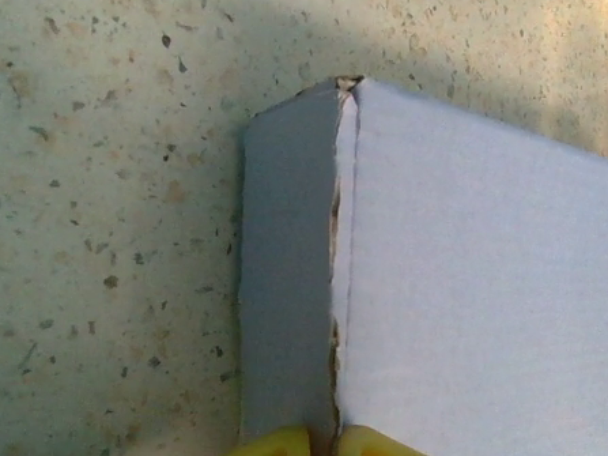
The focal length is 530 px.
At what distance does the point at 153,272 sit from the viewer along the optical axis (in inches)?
3.87

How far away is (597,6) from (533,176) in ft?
0.679

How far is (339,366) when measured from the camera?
8.8 cm

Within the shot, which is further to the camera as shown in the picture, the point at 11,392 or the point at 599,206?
the point at 599,206

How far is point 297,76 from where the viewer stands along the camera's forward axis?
0.409 feet

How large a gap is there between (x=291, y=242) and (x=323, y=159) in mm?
16

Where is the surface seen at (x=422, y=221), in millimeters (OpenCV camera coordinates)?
(22, -1, 100)

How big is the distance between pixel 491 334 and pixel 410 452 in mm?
47

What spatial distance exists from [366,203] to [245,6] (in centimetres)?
5.3

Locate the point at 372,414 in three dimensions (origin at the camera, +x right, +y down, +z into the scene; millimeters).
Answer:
(12, 33, 93)

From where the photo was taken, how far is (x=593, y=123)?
27.4 cm

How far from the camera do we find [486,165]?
0.368 ft

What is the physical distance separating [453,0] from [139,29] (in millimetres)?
115

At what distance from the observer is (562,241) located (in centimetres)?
13.3

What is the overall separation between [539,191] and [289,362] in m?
0.074

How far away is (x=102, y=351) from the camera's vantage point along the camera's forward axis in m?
0.091

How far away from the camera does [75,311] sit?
0.290 feet

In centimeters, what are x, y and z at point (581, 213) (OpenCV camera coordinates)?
(7.3, -0.4, 13.8)

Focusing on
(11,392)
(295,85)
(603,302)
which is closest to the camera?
(11,392)

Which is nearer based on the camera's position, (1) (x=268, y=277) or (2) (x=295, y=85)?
(1) (x=268, y=277)

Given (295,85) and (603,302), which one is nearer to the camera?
(295,85)

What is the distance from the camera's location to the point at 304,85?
0.126 meters

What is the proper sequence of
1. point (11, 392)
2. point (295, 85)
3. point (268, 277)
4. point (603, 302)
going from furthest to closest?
point (603, 302) > point (295, 85) > point (268, 277) > point (11, 392)
